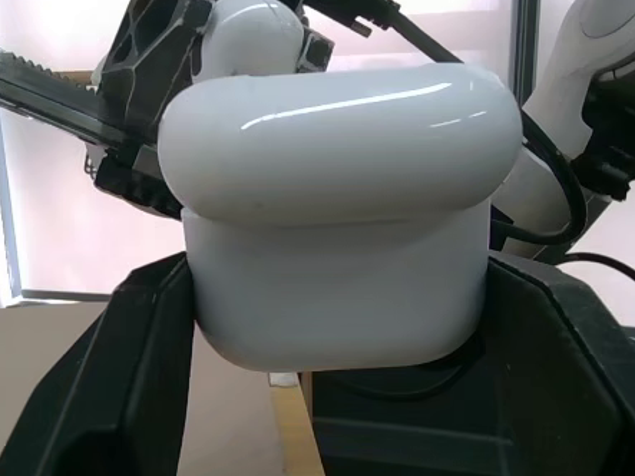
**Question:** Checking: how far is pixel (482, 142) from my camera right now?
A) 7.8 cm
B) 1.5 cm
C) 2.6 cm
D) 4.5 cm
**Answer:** A) 7.8 cm

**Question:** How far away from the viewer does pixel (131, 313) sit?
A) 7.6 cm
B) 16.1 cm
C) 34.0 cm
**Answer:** A) 7.6 cm

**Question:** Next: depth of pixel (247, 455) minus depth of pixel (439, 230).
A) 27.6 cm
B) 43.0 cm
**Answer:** A) 27.6 cm

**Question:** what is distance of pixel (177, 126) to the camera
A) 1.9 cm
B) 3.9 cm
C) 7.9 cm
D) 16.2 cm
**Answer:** C) 7.9 cm

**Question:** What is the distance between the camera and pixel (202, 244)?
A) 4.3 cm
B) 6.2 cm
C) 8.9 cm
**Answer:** C) 8.9 cm

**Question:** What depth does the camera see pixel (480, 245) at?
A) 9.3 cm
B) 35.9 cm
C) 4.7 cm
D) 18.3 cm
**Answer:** A) 9.3 cm

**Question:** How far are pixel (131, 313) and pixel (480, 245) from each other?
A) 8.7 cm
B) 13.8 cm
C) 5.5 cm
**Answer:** C) 5.5 cm

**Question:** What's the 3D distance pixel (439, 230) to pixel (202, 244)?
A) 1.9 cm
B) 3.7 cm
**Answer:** B) 3.7 cm

